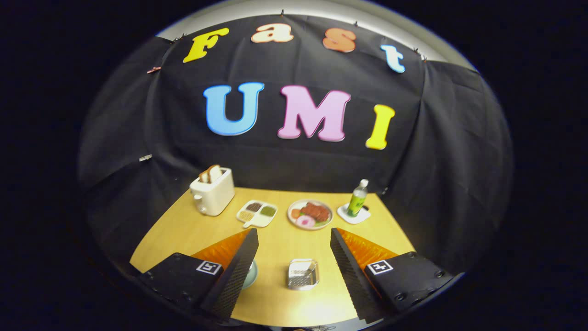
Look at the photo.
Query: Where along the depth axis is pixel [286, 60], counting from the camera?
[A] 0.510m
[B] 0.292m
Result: A
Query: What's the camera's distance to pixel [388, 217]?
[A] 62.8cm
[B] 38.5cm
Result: A
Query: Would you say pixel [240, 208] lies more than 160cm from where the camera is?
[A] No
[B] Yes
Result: A
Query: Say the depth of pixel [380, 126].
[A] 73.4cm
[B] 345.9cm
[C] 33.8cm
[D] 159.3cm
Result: A
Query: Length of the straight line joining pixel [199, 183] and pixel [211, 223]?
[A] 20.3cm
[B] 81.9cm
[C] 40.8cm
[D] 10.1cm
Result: A
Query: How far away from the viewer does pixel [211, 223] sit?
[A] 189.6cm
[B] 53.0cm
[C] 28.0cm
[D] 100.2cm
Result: B
